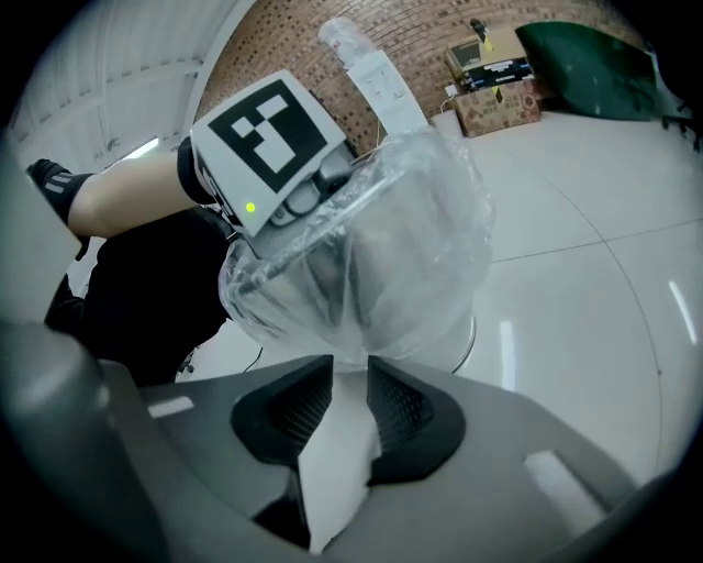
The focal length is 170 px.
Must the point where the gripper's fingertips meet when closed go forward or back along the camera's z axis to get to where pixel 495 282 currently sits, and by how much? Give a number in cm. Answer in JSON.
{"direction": "forward", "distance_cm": 16.4}

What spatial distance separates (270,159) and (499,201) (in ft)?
1.948

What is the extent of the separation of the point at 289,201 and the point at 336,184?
39mm

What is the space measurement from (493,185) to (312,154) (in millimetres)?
662

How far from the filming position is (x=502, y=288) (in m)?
0.254

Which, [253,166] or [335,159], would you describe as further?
[335,159]

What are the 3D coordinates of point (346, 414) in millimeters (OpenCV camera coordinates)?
(-12, 280, 278)

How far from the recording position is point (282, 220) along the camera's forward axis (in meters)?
0.115

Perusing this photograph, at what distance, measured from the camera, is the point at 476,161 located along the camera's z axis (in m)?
0.594

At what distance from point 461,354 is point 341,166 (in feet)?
1.024

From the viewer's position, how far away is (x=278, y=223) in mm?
115

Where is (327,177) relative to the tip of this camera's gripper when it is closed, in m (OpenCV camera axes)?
(-0.010, -0.123, 0.001)

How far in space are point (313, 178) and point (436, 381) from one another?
14.5 centimetres

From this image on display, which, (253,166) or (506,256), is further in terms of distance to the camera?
(506,256)

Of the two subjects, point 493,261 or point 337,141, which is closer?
point 337,141

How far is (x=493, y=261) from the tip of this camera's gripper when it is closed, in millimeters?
379

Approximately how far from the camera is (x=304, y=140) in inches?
3.52

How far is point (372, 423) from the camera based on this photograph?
9.50 inches

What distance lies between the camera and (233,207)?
0.079 metres

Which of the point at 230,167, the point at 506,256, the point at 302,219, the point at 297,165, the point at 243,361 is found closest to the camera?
the point at 230,167

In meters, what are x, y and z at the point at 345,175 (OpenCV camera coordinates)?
(-0.005, -0.076, 0.115)

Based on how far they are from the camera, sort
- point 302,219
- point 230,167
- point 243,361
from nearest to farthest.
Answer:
point 230,167 → point 302,219 → point 243,361

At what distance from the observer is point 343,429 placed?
256mm

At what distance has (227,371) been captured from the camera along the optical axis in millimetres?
655

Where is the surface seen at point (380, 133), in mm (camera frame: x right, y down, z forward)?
(277, -1399, 1328)

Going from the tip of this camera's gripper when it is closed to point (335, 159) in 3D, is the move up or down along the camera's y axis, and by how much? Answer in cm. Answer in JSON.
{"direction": "up", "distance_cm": 13.7}
